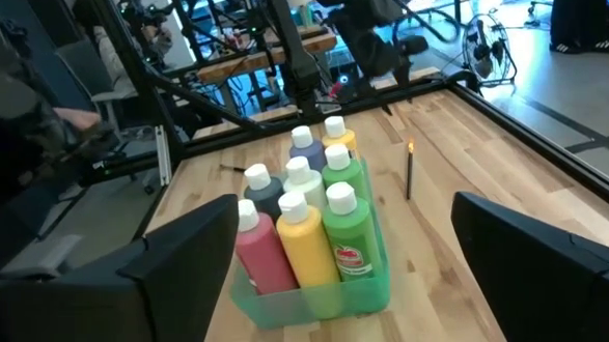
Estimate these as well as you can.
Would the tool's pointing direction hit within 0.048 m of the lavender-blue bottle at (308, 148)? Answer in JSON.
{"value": false}
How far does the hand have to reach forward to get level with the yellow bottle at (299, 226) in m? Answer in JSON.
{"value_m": 0.197}
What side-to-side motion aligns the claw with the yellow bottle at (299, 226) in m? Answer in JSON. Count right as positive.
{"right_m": -0.034}
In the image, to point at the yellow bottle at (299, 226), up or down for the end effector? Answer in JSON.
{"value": "down"}
